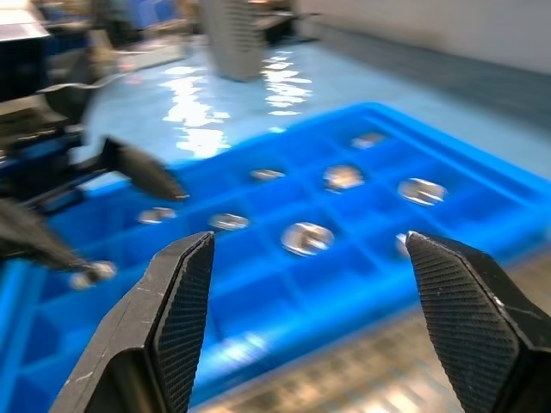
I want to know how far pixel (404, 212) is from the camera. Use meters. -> 0.242m
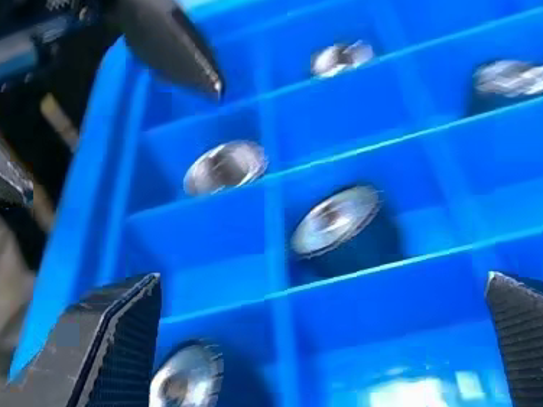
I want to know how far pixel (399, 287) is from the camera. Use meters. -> 0.156m
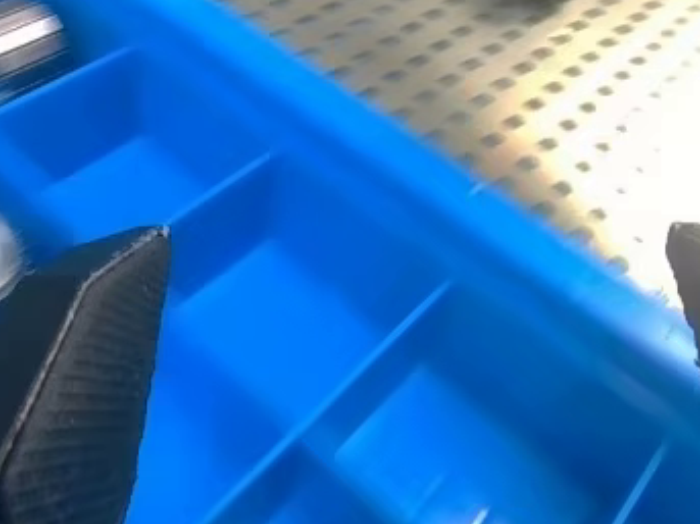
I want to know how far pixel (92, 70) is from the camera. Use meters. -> 0.211m
